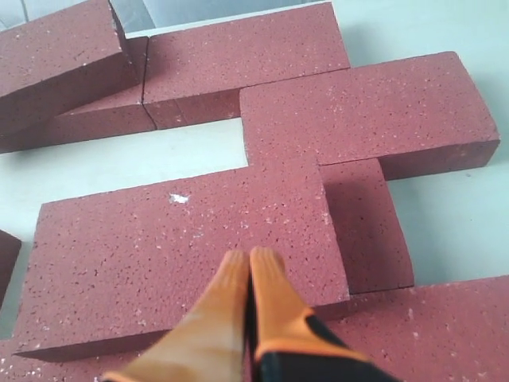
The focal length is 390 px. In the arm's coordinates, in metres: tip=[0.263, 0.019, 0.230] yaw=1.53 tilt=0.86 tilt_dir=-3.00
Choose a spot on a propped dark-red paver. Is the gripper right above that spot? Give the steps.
Propped dark-red paver: at (124, 259)
Spot straight below the gripper: (302, 341)
Gap right in the picture ≈ -0.127 m
Gap up in the picture ≈ 0.053 m
Picture right, in the arm's axes = (cos(yaw), sin(yaw)) = (cos(1.53), sin(1.53)) = (0.041, 0.999)
Picture up, in the arm's axes = (-sin(yaw), cos(yaw)) = (-0.999, 0.041)
Move = gap right · picture right + gap up · picture up = -0.127 · (0.041, 0.999) + 0.053 · (-0.999, 0.041) = (-0.058, -0.125) m
New position = tip + move = (0.263, 0.019) + (-0.058, -0.125) = (0.205, -0.106) m
Length of the move = √((-0.058)² + (-0.125)²) = 0.138 m
Lined up (within 0.02 m)? 0.138 ≥ 0.02, so no
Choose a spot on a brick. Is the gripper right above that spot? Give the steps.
Brick: at (199, 68)
Spot straight below the gripper: (302, 341)
Gap right in the picture ≈ -0.108 m
Gap up in the picture ≈ 0.301 m
Picture right, in the arm's axes = (cos(yaw), sin(yaw)) = (cos(1.53), sin(1.53)) = (0.041, 0.999)
Picture up, in the arm's axes = (-sin(yaw), cos(yaw)) = (-0.999, 0.041)
Move = gap right · picture right + gap up · picture up = -0.108 · (0.041, 0.999) + 0.301 · (-0.999, 0.041) = (-0.305, -0.096) m
New position = tip + move = (0.263, 0.019) + (-0.305, -0.096) = (-0.042, -0.077) m
Length of the move = √((-0.305)² + (-0.096)²) = 0.320 m
Lined up (within 0.02 m)? 0.320 ≥ 0.02, so no
